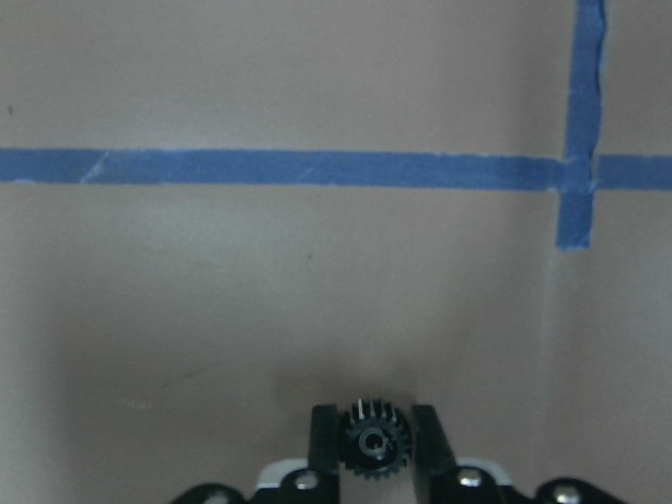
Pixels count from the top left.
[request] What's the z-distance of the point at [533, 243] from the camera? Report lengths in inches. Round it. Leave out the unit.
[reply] 6
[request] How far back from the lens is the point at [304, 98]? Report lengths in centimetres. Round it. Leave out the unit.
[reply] 14
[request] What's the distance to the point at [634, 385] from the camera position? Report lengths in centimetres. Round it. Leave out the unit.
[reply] 15
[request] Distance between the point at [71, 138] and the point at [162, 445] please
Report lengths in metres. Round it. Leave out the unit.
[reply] 0.10
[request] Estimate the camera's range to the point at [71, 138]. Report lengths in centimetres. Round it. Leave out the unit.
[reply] 14
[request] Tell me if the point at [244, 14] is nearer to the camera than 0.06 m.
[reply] no
